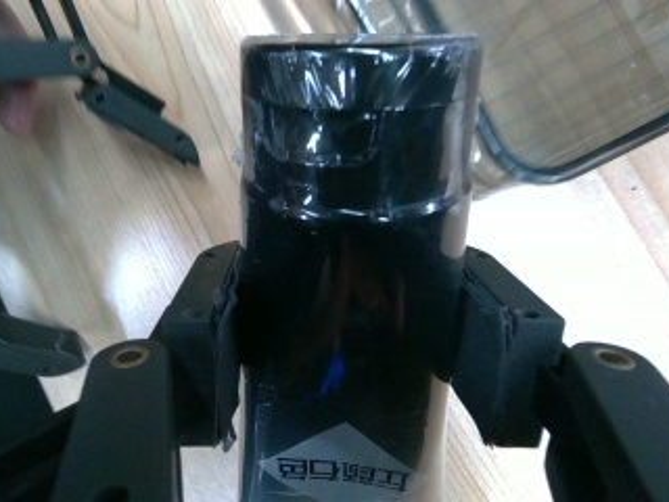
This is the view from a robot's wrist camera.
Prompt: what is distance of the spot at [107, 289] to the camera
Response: 16.7 centimeters.

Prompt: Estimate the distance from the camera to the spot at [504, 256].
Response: 16.0 centimeters.

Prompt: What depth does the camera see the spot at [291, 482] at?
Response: 8.4 centimeters.

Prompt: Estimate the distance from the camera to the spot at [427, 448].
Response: 8.6 centimeters.

